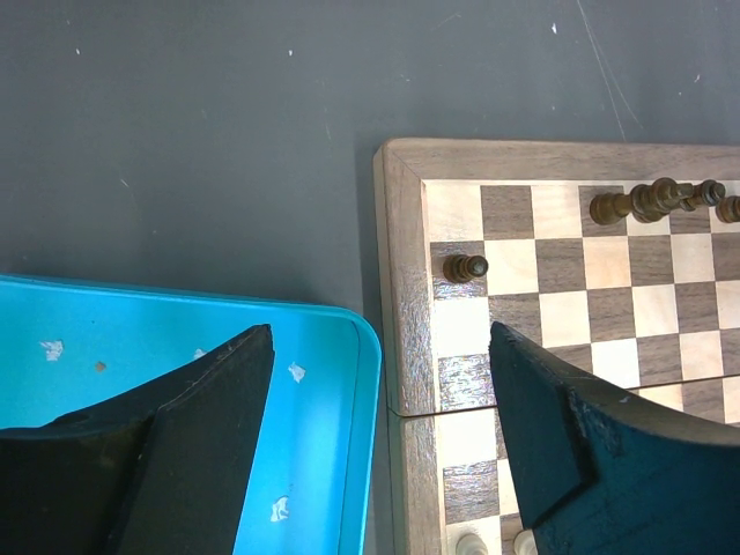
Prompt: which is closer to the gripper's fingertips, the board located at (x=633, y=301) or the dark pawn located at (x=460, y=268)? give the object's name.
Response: The dark pawn.

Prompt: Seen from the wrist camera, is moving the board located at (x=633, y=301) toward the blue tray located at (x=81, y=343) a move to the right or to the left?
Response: Left.

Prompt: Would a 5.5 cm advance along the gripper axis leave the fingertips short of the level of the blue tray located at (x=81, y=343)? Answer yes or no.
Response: No.

